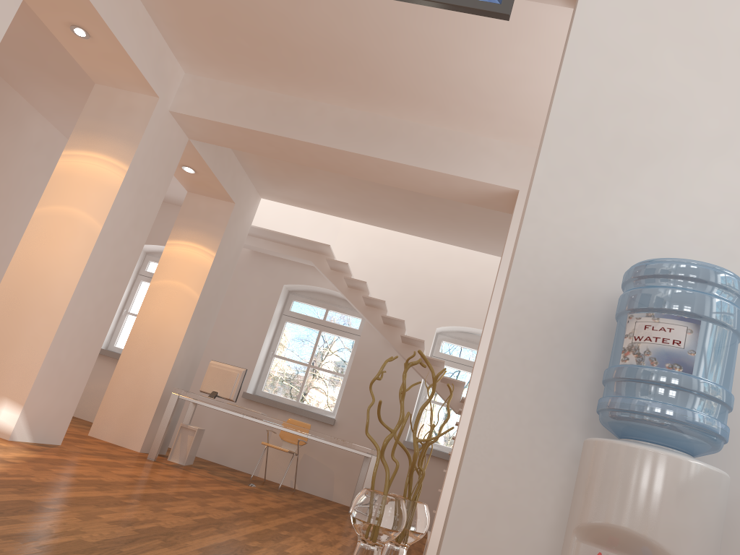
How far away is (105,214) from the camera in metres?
5.24

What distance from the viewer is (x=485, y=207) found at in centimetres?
566

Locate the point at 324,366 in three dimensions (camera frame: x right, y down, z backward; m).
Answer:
(-0.78, 1.54, -11.03)

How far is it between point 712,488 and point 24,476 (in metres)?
3.42

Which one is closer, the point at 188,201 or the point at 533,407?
the point at 533,407

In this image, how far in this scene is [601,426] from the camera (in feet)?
7.36

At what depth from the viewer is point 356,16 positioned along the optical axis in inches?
172

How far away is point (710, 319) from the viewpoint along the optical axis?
189cm

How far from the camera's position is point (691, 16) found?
2.70 m

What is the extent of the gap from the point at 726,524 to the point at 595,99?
1647 mm

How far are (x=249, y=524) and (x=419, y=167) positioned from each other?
3024mm

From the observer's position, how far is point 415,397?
866cm

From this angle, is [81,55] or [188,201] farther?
[188,201]

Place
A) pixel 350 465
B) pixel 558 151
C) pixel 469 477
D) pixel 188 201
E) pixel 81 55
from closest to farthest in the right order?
pixel 469 477 → pixel 558 151 → pixel 81 55 → pixel 188 201 → pixel 350 465

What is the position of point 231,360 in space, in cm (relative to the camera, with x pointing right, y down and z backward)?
(-196, 117, -905)

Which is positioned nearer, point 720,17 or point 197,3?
point 720,17

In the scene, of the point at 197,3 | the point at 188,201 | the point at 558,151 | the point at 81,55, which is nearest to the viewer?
the point at 558,151

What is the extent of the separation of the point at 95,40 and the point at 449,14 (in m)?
2.73

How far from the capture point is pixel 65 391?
5278 mm

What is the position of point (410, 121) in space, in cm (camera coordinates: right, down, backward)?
(34, -133, -545)

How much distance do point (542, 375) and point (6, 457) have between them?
135 inches

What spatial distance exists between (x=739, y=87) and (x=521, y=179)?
2.63 metres

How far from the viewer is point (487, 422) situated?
2.29m
